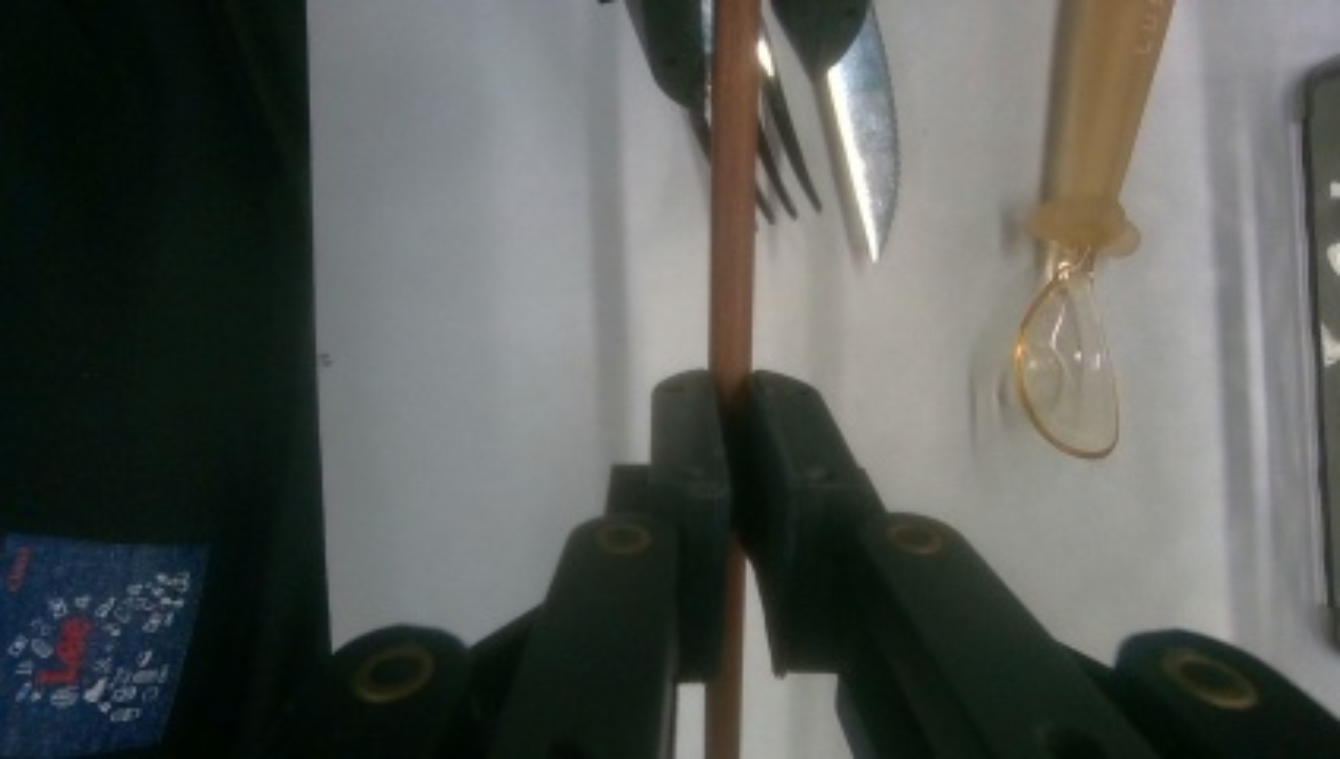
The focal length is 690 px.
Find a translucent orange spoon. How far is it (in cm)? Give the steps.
Position in the image: (1053, 339)
Endpoints: (1032, 217), (1136, 230)
Size in the image = sqrt((1136 - 1032)**2 + (230 - 217)**2) = 105 px
Actual size ~ 2.4 cm
Depth = focal length * actual size / size in the image = 690 * 2.4 / 105 = 15.8 cm
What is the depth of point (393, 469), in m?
0.156
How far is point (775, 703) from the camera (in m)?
0.164
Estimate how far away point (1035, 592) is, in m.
0.168
